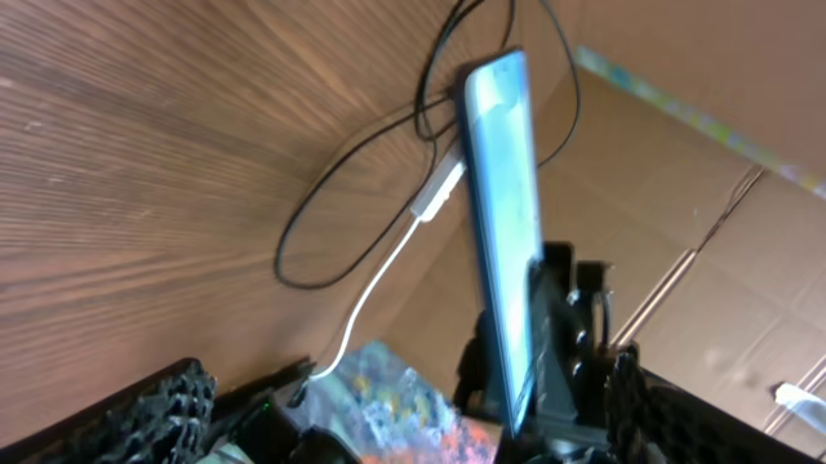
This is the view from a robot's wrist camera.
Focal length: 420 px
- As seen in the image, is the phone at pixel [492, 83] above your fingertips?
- yes
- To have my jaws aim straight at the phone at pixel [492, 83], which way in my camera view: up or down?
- up
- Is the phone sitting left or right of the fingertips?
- right
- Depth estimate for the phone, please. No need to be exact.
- 134 mm
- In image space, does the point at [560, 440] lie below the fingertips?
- yes
